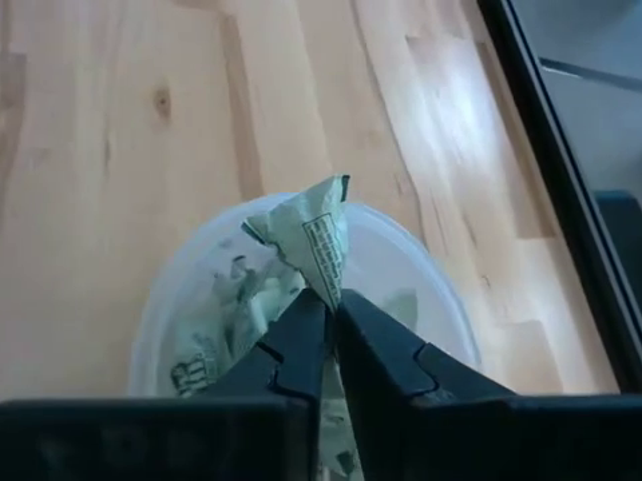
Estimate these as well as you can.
Input: Can you see whether pixel (639, 433) or pixel (292, 54) is farther from the camera?
Output: pixel (292, 54)
Input: what is distance of pixel (238, 58) to the camera
Use centimeters.
Output: 25.0 cm
Input: Of pixel (431, 30) and pixel (38, 263), is the latter farther from the camera?
Output: nope
Input: How far is pixel (203, 147) from where the picture was taken in centimeters?
Output: 22.0 cm
Input: What's the distance from my viewpoint to pixel (385, 181) in centimeters?
Output: 26.8 cm
Input: Distance of pixel (292, 54) relative to pixel (385, 181) in centimeters?
Output: 9.8 cm
